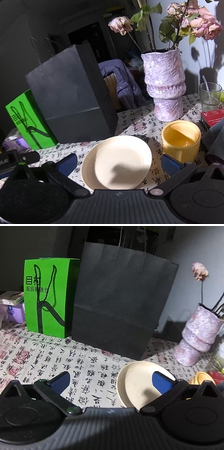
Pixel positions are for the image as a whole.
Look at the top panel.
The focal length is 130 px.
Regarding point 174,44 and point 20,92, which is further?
point 20,92

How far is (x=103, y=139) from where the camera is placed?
1.550 feet

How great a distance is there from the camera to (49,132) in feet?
1.737

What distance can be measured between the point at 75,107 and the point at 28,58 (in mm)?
2864

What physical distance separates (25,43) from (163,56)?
3.112 m

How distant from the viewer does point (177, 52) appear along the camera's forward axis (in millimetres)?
318

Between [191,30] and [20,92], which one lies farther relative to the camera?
[20,92]

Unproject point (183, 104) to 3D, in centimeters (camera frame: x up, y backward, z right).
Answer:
(3.8, -50.2, 31.3)

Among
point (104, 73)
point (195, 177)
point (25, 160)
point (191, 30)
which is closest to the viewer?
point (195, 177)

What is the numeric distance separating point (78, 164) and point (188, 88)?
97.3 cm

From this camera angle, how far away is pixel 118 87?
109.9 cm

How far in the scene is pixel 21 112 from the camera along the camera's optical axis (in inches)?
18.78

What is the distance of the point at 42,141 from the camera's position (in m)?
0.545

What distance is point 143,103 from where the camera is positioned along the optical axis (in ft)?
3.931

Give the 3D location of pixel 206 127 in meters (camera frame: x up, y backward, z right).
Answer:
(-0.042, -0.323, 0.298)

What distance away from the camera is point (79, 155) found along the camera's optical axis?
1.468 ft

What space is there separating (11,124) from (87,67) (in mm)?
3348
